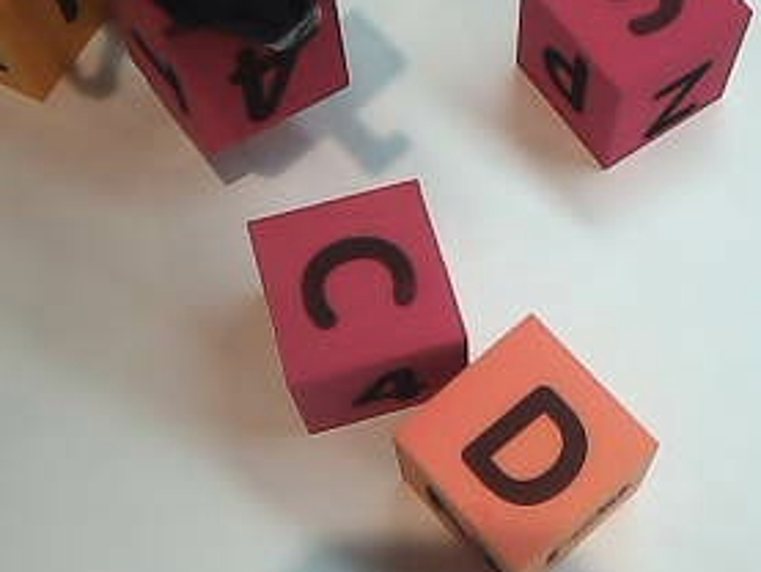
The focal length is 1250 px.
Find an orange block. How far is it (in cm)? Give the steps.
Position in the image: (523, 449)
Edges: (456, 378), (592, 530)
Span in pixels = sqrt((592 - 456)^2 + (530 - 378)^2) = 204 px
Physical span ≈ 5.3 cm
Distance from the camera = focal length * physical span / span in pixels = 1250 * 5.3 / 204 = 32.5 cm
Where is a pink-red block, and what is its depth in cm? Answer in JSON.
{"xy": [633, 28], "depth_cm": 37.5}
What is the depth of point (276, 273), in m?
0.344
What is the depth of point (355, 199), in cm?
35.3
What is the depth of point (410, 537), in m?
0.368
